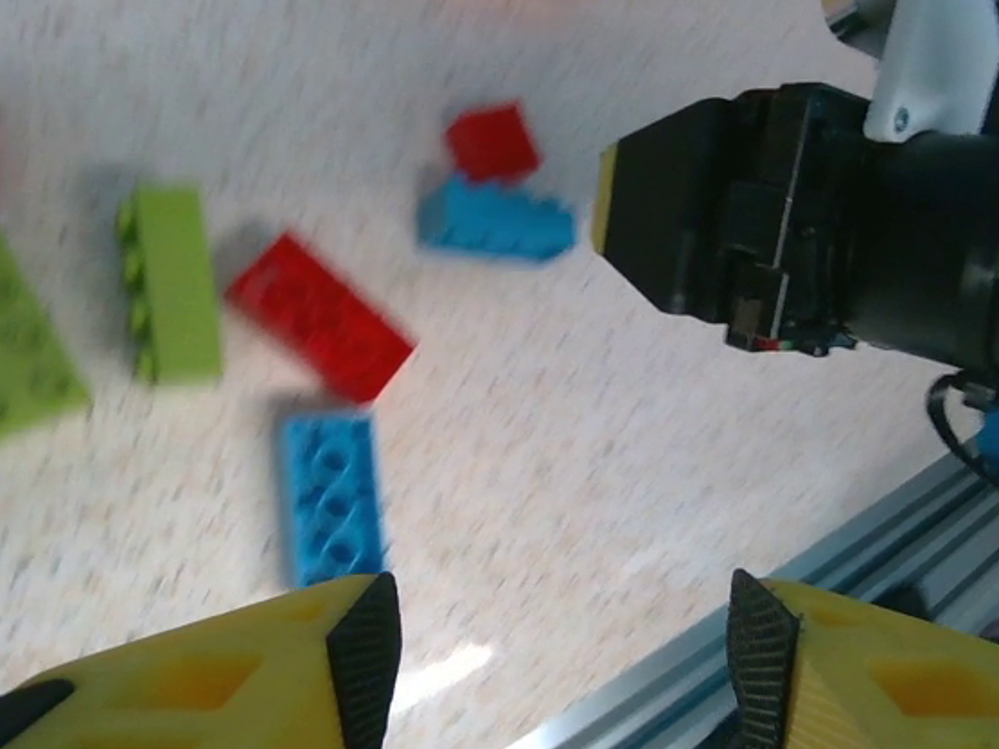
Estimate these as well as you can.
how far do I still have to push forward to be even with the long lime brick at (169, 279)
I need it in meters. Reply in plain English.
Measured along the approach axis, the fingertips are short of the long lime brick at (169, 279) by 0.136 m.
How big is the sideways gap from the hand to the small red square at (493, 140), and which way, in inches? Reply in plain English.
The left-right offset of the small red square at (493, 140) with respect to the end effector is 1.3 in to the left.
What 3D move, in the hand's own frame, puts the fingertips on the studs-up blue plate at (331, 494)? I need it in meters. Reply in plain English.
The TCP reaches the studs-up blue plate at (331, 494) after a tool-frame translation of 0.082 m to the left, 0.082 m down and 0.128 m forward.
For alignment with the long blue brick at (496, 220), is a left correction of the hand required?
yes
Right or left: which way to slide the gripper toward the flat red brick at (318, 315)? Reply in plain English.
The side of the gripper that the flat red brick at (318, 315) is on is the left.
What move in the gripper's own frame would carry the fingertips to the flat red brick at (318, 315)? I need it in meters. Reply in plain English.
The fingertips will meet the flat red brick at (318, 315) after a gripper-frame move of 0.090 m to the left, 0.029 m down and 0.164 m forward.
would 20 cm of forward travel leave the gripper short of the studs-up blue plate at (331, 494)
no
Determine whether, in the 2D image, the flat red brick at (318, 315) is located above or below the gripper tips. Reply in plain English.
In the 2D image, the flat red brick at (318, 315) is above the gripper tips.
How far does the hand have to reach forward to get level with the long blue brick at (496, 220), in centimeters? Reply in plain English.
Ignoring sideways offset, the long blue brick at (496, 220) is ahead of the fingertips along the gripper's pointing direction by 21.5 cm.
